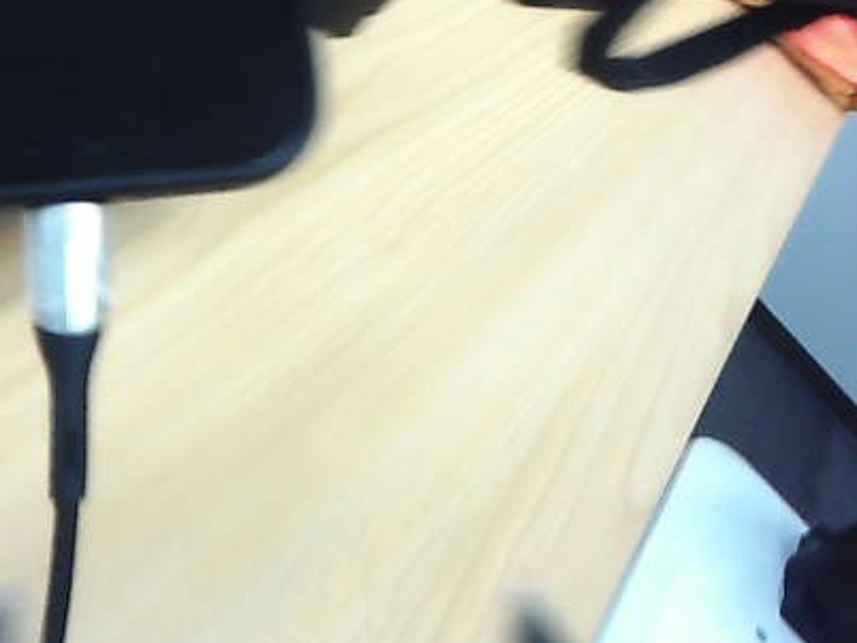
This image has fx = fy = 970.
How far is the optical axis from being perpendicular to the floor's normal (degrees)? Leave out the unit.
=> 39
